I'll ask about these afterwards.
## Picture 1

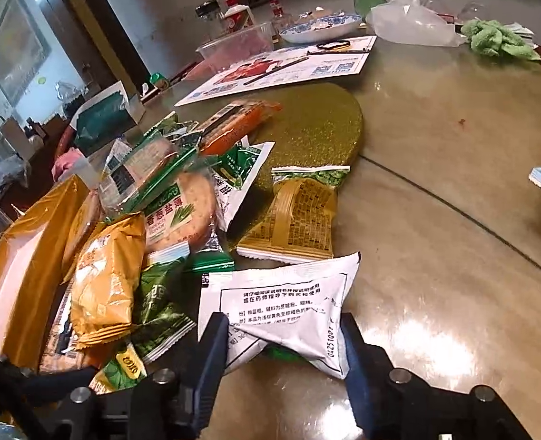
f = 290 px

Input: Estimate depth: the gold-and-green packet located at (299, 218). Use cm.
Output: roughly 15.4 cm
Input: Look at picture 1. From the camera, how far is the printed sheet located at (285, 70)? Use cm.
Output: roughly 40.2 cm
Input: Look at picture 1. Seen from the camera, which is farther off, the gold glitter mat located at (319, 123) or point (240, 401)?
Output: the gold glitter mat located at (319, 123)
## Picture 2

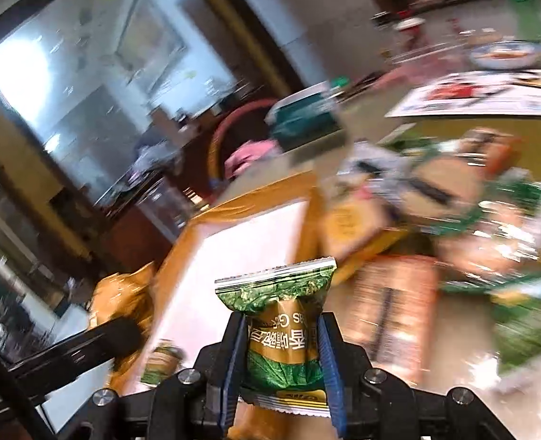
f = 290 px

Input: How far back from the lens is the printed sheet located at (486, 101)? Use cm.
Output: roughly 33.4 cm
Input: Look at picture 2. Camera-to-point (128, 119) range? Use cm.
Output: roughly 144.1 cm
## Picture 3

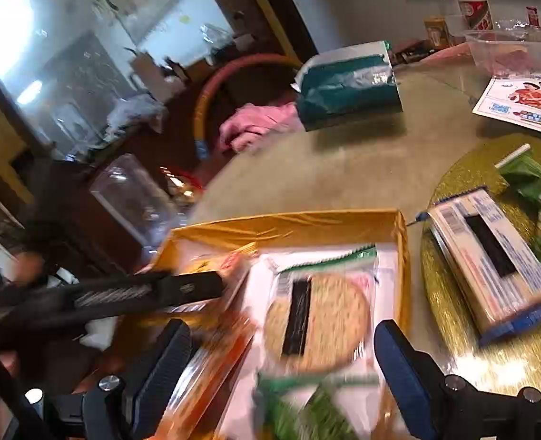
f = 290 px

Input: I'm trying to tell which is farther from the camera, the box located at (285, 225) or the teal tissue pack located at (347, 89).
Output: the teal tissue pack
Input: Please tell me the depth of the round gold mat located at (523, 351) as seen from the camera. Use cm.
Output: roughly 11.7 cm
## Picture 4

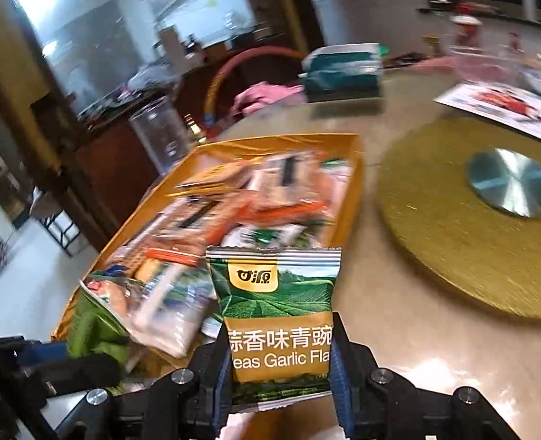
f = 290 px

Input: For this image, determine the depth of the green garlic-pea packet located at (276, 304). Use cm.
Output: roughly 9.9 cm
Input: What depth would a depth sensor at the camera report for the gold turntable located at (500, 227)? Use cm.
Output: roughly 20.4 cm
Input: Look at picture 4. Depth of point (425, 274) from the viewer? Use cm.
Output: roughly 22.3 cm
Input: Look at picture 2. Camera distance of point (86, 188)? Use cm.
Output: roughly 120.5 cm
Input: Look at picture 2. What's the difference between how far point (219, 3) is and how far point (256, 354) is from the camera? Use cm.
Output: roughly 130.7 cm
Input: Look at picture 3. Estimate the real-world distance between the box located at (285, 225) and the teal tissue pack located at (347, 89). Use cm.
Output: roughly 22.1 cm
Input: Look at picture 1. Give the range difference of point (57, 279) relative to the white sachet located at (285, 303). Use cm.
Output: roughly 10.5 cm
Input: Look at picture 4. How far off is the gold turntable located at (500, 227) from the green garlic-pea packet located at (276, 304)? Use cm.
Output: roughly 23.0 cm
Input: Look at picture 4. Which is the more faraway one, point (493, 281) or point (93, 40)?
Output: point (93, 40)
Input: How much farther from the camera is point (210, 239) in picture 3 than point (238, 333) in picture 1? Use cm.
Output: 15.8 cm
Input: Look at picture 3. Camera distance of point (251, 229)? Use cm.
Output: roughly 25.3 cm
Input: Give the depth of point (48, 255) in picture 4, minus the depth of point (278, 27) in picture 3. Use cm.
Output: 79.0 cm
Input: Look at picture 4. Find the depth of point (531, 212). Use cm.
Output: roughly 19.7 cm
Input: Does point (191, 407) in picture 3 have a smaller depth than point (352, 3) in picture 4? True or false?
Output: true
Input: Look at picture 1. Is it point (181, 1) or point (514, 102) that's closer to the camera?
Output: point (514, 102)
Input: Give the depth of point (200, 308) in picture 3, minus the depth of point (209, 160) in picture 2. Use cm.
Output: -120.7 cm
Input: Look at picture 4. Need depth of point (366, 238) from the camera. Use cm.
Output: roughly 27.5 cm
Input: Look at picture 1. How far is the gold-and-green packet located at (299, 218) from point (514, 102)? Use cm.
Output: roughly 28.6 cm
